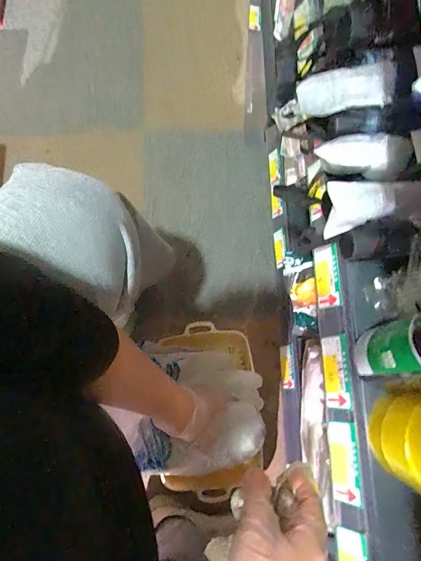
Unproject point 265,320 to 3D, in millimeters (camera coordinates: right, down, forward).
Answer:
(123, 92, 782)

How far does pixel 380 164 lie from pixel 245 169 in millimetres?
543

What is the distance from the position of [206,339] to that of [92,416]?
0.387 meters

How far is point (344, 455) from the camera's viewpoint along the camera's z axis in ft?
1.323

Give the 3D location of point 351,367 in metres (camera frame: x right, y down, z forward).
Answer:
(0.167, 0.103, 0.411)

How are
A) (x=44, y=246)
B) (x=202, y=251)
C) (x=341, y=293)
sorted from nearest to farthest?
1. (x=44, y=246)
2. (x=341, y=293)
3. (x=202, y=251)

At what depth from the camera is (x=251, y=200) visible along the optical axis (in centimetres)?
87.5

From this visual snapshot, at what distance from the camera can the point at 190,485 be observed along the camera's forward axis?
61.7cm

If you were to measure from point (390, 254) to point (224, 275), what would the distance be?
1.543 ft

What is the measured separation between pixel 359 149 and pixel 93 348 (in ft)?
1.163

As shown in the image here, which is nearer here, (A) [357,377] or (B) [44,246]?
(B) [44,246]

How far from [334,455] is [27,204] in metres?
0.431

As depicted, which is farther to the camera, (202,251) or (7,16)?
(7,16)

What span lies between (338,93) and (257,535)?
0.446m

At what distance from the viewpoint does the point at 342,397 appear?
419mm

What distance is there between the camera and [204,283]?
2.760 ft

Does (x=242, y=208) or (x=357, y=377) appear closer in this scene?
(x=357, y=377)

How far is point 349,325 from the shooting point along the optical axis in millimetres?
428

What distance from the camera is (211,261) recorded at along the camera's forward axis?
0.857 m

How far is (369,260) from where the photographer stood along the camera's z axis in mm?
419

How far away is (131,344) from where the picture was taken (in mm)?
427

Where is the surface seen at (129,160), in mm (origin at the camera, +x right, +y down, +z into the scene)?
(-272, -398, 1168)

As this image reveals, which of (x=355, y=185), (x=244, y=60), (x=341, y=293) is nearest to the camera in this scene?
(x=355, y=185)
